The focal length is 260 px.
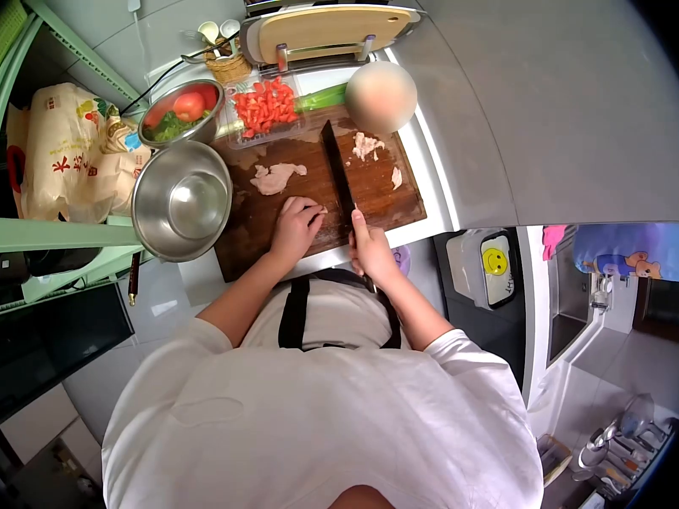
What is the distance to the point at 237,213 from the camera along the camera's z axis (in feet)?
1.559

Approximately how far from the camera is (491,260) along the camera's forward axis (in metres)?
0.816

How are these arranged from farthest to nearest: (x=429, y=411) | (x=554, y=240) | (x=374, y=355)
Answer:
(x=554, y=240) > (x=374, y=355) > (x=429, y=411)

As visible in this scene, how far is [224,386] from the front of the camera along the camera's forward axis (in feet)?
0.615

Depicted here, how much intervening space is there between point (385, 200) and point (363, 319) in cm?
26.8

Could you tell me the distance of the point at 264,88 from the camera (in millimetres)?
463

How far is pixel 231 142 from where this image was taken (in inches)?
17.92

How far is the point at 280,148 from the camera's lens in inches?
18.84

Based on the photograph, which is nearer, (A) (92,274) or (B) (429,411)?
(B) (429,411)

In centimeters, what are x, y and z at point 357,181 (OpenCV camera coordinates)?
(3.8, -14.7, 51.0)

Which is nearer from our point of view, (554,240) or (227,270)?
(227,270)

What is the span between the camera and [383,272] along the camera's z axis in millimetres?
391

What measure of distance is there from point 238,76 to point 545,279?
100.4 cm

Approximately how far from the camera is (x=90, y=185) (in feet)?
0.988

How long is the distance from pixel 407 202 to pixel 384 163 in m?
0.094

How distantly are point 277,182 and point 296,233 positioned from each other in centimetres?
12.0

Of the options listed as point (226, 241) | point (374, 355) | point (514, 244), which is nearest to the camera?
point (374, 355)

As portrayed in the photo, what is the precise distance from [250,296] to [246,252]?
0.113m

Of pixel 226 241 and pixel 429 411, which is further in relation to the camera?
pixel 226 241

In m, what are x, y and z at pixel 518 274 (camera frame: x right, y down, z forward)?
(0.591, 0.066, 0.712)

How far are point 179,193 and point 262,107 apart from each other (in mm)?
245

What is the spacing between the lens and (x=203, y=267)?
469 millimetres

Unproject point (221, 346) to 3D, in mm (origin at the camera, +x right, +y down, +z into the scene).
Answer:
(-154, 123, 305)
